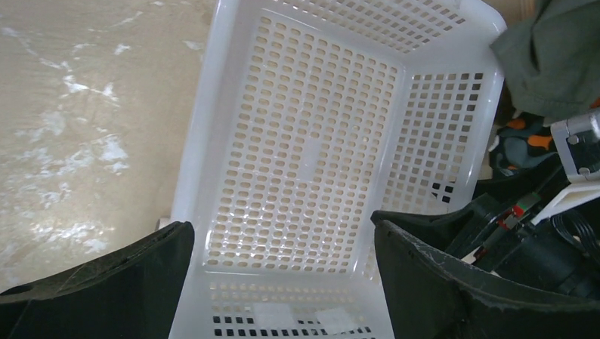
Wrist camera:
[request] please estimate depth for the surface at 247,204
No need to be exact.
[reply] 13 in.
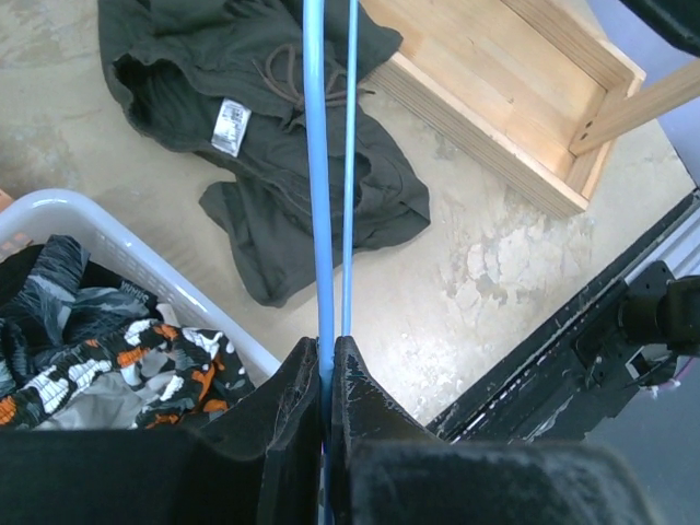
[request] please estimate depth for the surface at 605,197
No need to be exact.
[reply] 25 in.
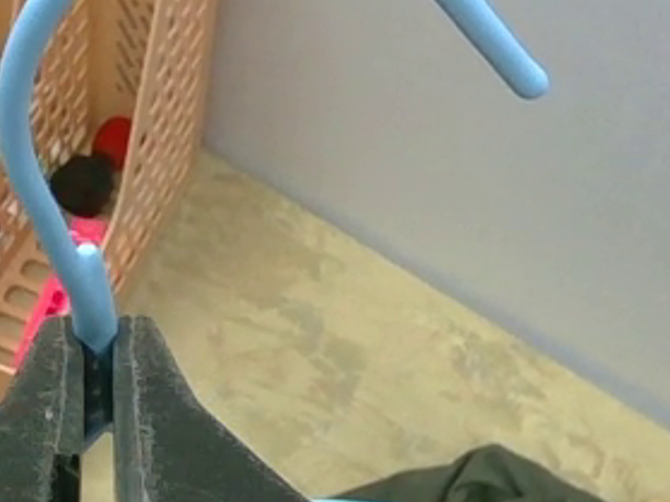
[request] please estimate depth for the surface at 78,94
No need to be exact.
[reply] 28 in.
